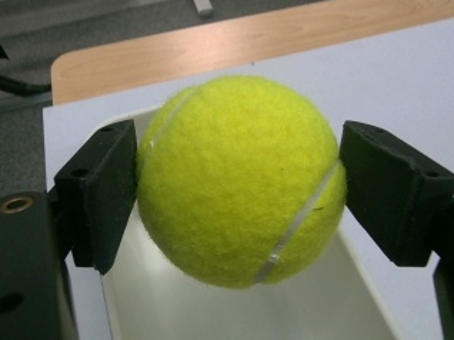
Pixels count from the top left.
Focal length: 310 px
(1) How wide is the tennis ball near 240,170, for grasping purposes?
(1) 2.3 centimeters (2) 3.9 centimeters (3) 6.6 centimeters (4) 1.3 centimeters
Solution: (3)
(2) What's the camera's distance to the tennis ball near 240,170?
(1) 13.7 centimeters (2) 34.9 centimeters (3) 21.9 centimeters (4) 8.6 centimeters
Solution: (4)
